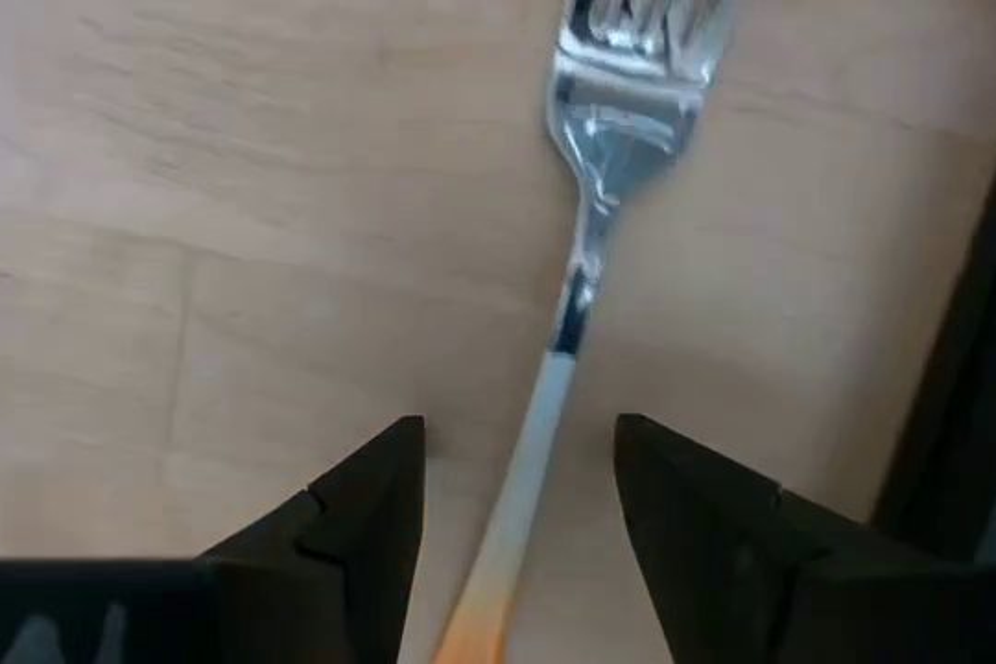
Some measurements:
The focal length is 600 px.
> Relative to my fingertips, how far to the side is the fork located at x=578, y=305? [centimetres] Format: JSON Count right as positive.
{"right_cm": 1.1}
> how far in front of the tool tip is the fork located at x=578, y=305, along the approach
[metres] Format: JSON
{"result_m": 0.006}
